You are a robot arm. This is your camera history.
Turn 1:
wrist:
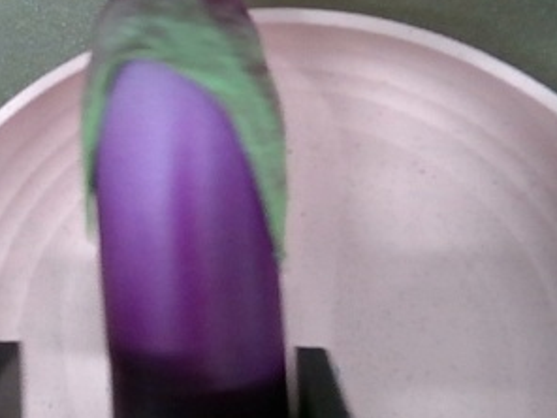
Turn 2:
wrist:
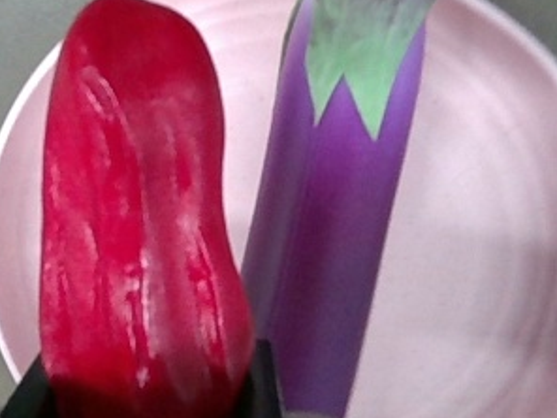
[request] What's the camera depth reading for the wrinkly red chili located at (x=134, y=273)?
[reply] Looks like 12.1 cm.
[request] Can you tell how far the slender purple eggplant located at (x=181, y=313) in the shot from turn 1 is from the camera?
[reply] Roughly 12.2 cm.
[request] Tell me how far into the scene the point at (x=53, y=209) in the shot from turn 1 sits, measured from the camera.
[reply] Around 17.9 cm.
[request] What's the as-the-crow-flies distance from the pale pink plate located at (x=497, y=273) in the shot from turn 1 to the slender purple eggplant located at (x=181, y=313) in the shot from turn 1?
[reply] Close to 8.9 cm.
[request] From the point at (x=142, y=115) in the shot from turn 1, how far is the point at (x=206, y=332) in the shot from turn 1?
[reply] I'd say 3.8 cm.
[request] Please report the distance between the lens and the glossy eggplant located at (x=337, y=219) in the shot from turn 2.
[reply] I'd say 16.9 cm.
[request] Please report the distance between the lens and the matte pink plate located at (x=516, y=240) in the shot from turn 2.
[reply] Looks like 23.6 cm.
